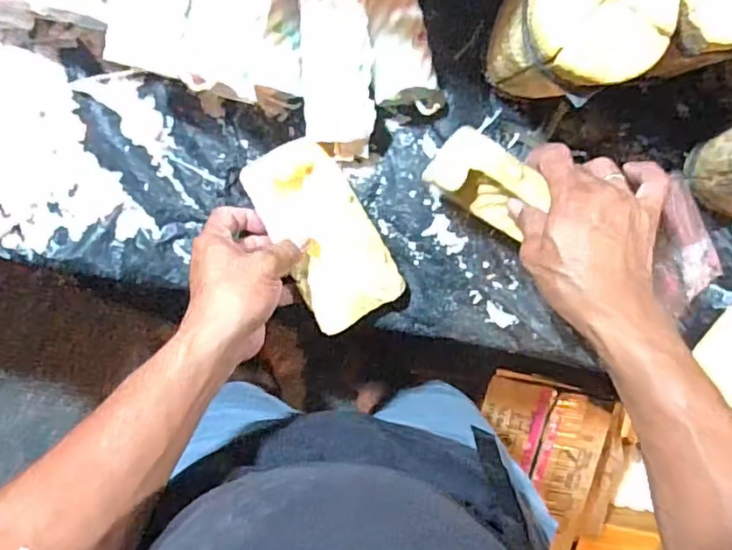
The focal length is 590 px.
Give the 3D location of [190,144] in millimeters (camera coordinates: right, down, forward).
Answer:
(-154, -114, 532)

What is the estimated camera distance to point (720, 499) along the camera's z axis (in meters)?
0.34

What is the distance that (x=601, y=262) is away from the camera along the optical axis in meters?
0.39

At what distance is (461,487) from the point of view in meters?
0.43

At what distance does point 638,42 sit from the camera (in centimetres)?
37.3

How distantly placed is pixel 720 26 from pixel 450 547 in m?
0.36

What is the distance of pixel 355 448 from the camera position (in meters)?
0.47

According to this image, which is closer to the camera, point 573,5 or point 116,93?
point 573,5

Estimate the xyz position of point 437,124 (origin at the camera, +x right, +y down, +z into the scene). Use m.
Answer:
(0.065, -0.132, 0.528)

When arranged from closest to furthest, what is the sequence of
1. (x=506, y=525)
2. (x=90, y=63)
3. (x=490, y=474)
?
(x=506, y=525), (x=490, y=474), (x=90, y=63)

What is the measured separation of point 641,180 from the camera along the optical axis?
0.44 m

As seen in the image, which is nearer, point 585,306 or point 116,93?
point 585,306

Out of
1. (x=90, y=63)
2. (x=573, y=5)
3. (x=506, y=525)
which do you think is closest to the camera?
(x=573, y=5)

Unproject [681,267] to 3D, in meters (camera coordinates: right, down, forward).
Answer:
(0.281, -0.006, 0.512)

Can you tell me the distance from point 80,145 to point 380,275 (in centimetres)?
28.8

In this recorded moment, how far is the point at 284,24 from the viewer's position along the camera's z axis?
1.580ft

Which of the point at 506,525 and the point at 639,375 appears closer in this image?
the point at 639,375

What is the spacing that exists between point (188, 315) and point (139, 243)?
0.478 feet

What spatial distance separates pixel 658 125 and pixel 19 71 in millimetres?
560

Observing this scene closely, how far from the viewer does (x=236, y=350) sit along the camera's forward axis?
432 millimetres

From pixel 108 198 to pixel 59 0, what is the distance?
159mm

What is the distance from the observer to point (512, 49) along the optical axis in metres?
0.43

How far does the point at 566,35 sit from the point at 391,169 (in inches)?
7.84
